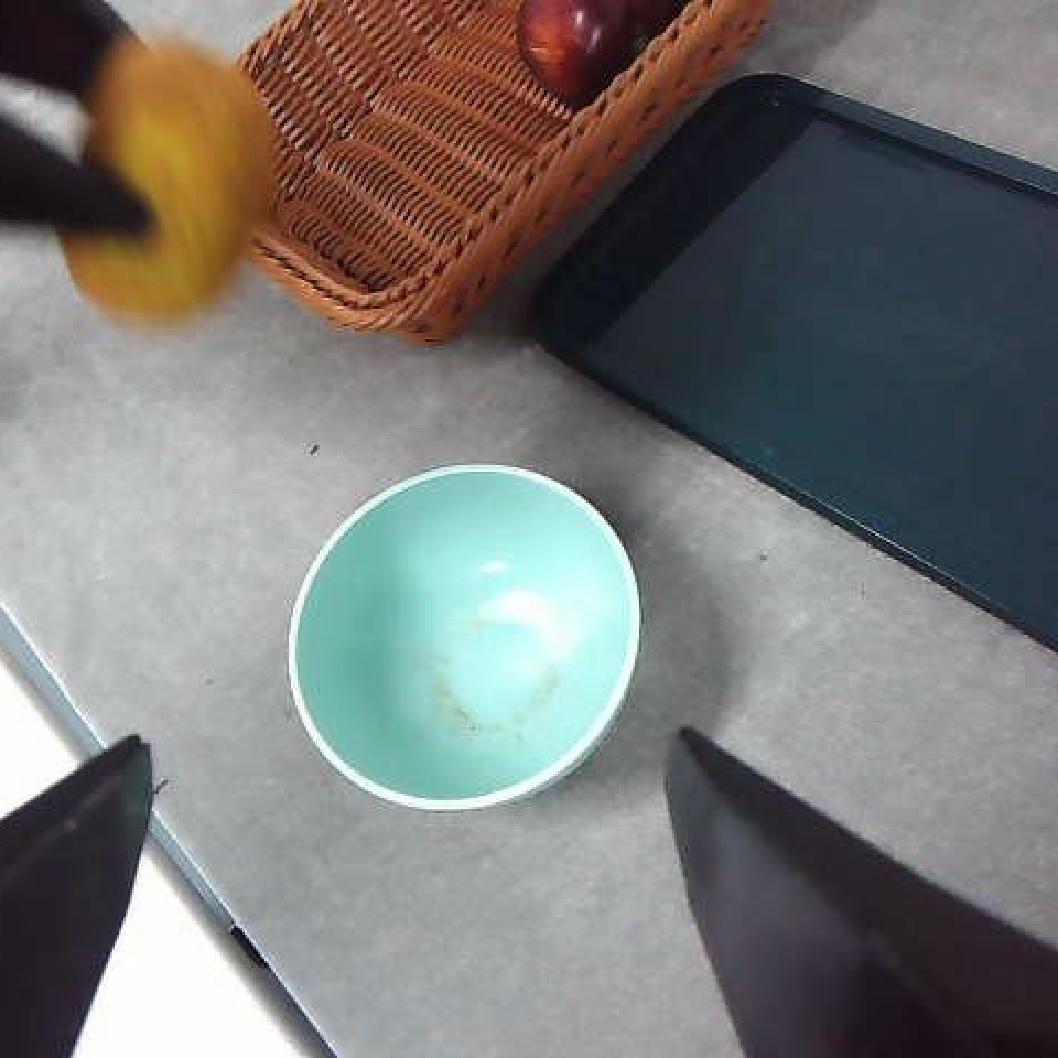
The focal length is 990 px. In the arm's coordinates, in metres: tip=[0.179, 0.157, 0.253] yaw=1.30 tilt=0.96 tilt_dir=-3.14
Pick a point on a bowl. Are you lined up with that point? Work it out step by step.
Bowl: at (461, 635)
Where the gripper would land, going straight down: (671, 980)
Error right in the picture ≈ -0.061 m
Error up in the picture ≈ 0.120 m
Picture right, in the arm's axes = (cos(yaw), sin(yaw)) = (cos(1.30), sin(1.30)) = (0.267, 0.964)
Picture up, in the arm's axes = (-sin(yaw), cos(yaw)) = (-0.964, 0.267)
Move = error right * picture right + error up * picture up = -0.061 * (0.267, 0.964) + 0.120 * (-0.964, 0.267) = (-0.132, -0.027) m
New position = tip + move = (0.179, 0.157) + (-0.132, -0.027) = (0.047, 0.130) m
Distance to move = sqrt((-0.132)^2 + (-0.027)^2) = 0.135 m
Lined up (within 0.02 m)? 0.135 >= 0.02, so no
